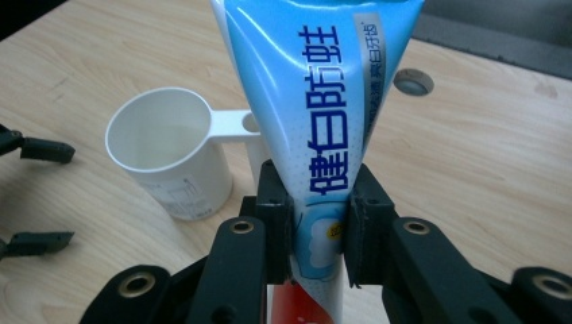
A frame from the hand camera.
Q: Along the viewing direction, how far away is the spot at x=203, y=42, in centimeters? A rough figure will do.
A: About 41 cm.
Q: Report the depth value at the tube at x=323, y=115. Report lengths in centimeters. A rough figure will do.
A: Roughly 7 cm from the viewpoint.
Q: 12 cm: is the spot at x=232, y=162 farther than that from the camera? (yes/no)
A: yes
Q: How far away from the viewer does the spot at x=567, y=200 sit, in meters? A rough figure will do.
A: About 0.27 m from the camera.
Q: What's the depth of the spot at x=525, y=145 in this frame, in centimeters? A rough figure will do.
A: Looks like 31 cm.
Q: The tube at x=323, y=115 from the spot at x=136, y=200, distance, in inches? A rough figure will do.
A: 10 in or so.
